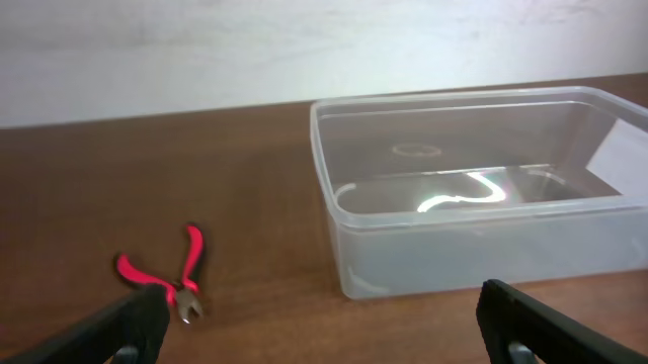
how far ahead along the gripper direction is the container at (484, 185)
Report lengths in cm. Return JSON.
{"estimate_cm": 27.3}
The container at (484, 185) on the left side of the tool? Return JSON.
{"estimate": false}
